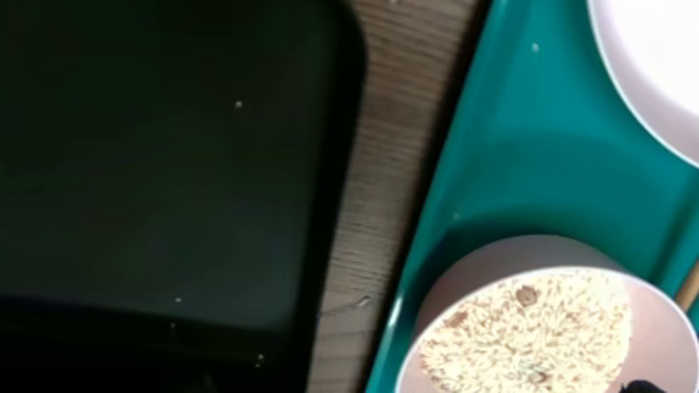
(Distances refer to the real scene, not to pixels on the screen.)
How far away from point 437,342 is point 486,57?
126mm

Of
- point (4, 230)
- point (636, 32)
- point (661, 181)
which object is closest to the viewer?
point (636, 32)

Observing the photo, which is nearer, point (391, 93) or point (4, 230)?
point (391, 93)

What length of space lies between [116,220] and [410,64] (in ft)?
0.434

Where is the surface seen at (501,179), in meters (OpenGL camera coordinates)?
(0.061, 0.007, -0.224)

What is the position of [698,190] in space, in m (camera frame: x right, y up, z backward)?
(0.145, 0.003, -0.221)

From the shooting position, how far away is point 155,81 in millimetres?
214

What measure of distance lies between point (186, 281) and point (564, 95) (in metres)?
0.172

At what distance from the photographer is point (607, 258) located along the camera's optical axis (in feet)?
0.690

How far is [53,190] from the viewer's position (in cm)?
23.5

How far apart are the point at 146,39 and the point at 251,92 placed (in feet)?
0.128

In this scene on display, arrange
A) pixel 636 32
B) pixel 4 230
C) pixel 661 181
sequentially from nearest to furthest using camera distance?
pixel 636 32
pixel 661 181
pixel 4 230

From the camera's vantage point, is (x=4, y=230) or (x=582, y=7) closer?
(x=582, y=7)

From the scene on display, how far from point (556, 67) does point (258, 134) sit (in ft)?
0.374

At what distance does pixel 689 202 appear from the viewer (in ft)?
0.733

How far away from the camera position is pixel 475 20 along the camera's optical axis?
0.201 meters

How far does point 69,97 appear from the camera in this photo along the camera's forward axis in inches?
8.61

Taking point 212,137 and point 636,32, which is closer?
point 636,32

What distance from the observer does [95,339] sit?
0.264 m

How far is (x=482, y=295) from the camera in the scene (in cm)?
23.8

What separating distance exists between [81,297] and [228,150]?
0.096m

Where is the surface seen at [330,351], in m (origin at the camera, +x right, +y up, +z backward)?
(-0.008, -0.072, -0.267)

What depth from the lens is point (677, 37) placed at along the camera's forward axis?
0.629ft
